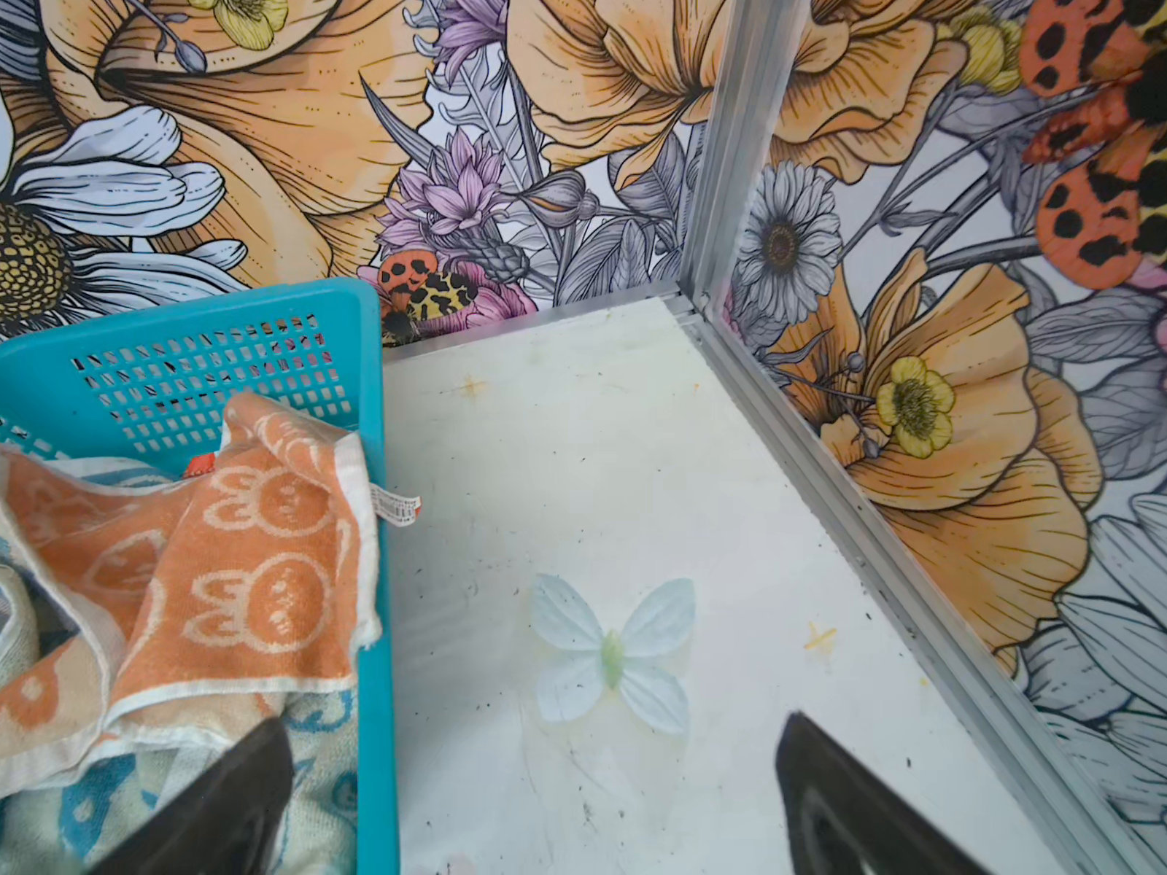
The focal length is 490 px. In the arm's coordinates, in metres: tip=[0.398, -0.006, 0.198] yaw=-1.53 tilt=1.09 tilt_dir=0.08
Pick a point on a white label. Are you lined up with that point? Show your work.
White label: at (397, 508)
Going straight down, the gripper lands at: (556, 804)
Gap right in the picture ≈ -0.073 m
Gap up in the picture ≈ 0.111 m
Picture right, in the arm's axes = (cos(yaw), sin(yaw)) = (cos(-1.53), sin(-1.53)) = (0.041, -0.999)
Picture up, in the arm's axes = (-sin(yaw), cos(yaw)) = (0.999, 0.041)
Move = gap right * picture right + gap up * picture up = -0.073 * (0.041, -0.999) + 0.111 * (0.999, 0.041) = (0.108, 0.077) m
Goal = tip + move = (0.398, -0.006) + (0.108, 0.077) = (0.506, 0.071) m
Distance to move = sqrt(0.108^2 + 0.077^2) = 0.133 m
Lined up (within 0.02 m)? 0.133 >= 0.02, so no
